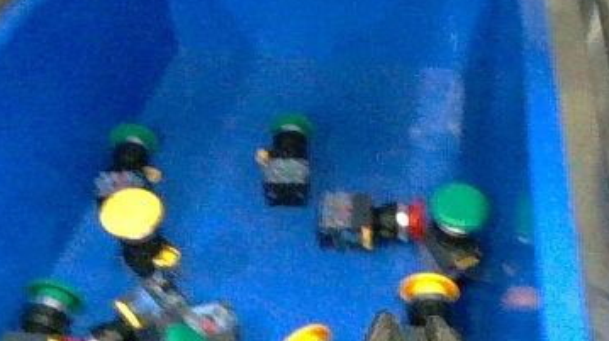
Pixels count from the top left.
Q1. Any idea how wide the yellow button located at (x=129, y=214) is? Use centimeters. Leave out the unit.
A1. 4.2

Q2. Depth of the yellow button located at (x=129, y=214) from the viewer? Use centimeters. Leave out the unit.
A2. 46.6

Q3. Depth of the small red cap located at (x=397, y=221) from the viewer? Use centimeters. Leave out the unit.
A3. 49.1

